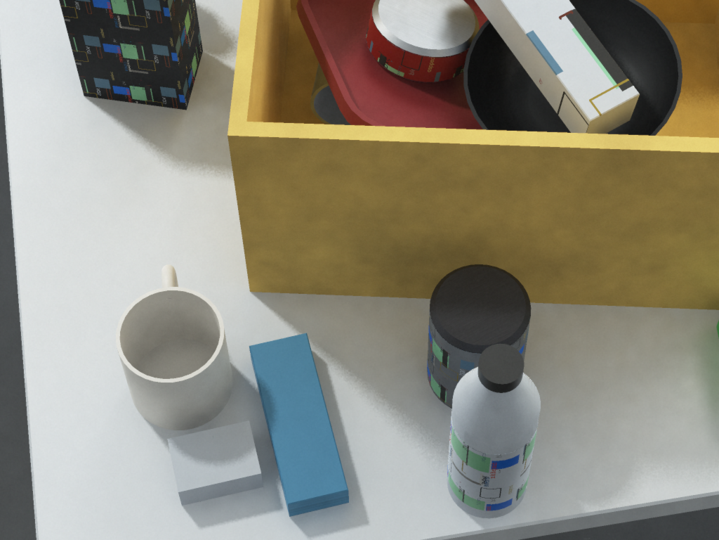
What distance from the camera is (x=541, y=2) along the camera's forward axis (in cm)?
126.9

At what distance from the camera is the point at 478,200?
4.071ft

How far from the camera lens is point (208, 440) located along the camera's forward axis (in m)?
1.28

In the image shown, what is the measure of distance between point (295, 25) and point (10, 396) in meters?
1.02

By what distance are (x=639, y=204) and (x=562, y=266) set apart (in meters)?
0.10

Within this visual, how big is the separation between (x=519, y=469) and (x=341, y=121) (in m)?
0.38

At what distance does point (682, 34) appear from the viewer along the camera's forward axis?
1.50m

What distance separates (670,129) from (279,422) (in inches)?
16.94

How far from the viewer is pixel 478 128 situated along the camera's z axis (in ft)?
4.28

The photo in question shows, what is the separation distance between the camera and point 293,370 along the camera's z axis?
1313mm

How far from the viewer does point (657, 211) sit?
1.24m

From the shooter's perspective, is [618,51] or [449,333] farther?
[618,51]

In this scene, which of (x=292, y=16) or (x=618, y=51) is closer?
(x=618, y=51)

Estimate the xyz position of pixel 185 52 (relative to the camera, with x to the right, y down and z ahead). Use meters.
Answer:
(-0.146, -0.183, 1.432)

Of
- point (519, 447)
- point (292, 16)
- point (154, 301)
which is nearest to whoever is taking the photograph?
point (519, 447)

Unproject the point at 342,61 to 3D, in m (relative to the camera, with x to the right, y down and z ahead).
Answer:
(-0.013, -0.161, 1.315)

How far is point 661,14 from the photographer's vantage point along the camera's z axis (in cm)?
149.6

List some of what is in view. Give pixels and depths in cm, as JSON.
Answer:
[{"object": "bottle", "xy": [492, 434], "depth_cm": 115.4}, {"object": "block", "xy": [298, 425], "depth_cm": 128.9}]
